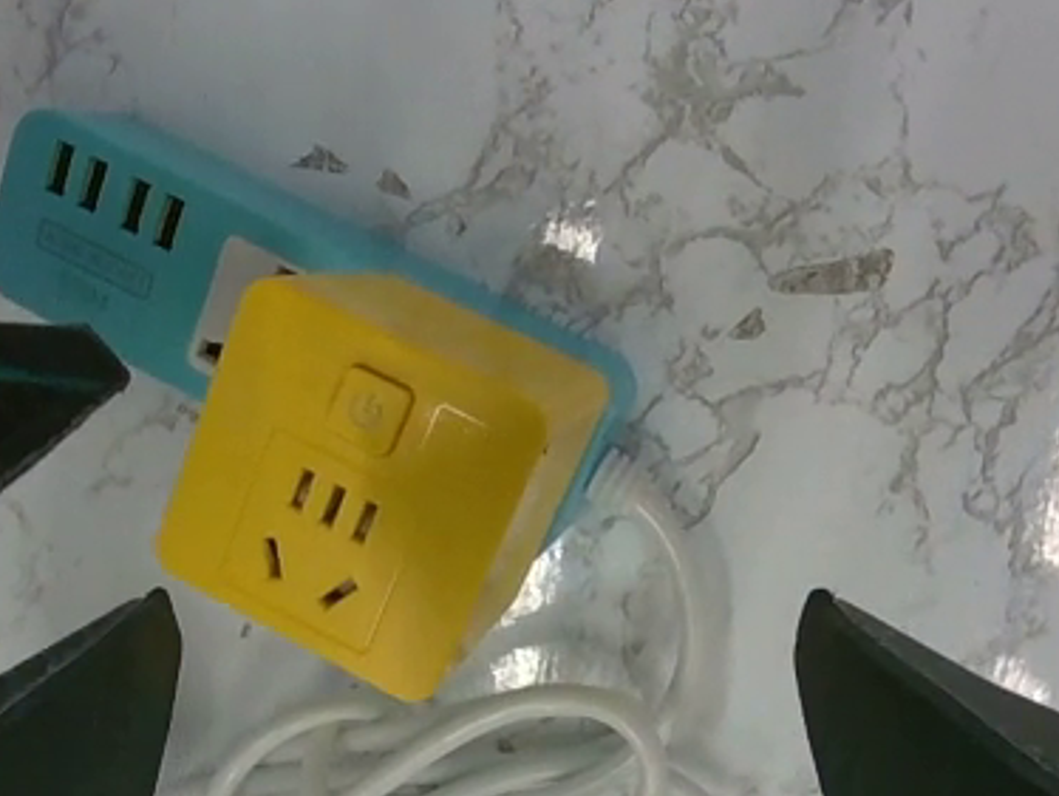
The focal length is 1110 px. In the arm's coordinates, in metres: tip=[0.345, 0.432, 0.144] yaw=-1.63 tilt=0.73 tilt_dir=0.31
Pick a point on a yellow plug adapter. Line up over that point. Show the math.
Yellow plug adapter: pixel (392, 446)
Going straight down, the gripper lands at: (646, 457)
Offset right in the picture ≈ -0.028 m
Offset up in the picture ≈ 0.017 m
Picture right, in the arm's axes = (cos(yaw), sin(yaw)) = (cos(-1.63), sin(-1.63)) = (-0.059, -0.998)
Picture up, in the arm's axes = (-sin(yaw), cos(yaw)) = (0.998, -0.059)
Move = offset right × picture right + offset up × picture up = -0.028 × (-0.059, -0.998) + 0.017 × (0.998, -0.059) = (0.019, 0.027) m
Goal = tip + move = (0.345, 0.432) + (0.019, 0.027) = (0.364, 0.459) m
Length of the move = √(0.019² + 0.027²) = 0.033 m
Already lined up (within 0.02 m)? 0.033 ≥ 0.02, so no
